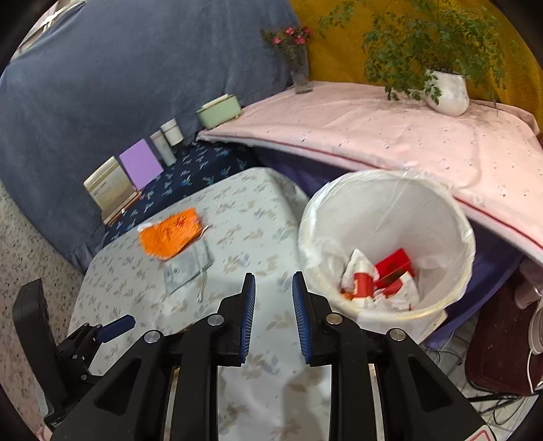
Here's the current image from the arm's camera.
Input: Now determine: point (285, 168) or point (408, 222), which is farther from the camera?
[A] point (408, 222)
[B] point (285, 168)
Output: B
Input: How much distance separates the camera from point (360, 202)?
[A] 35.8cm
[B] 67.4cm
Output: A
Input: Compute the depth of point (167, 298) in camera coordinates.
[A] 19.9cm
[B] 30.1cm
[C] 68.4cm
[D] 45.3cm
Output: B
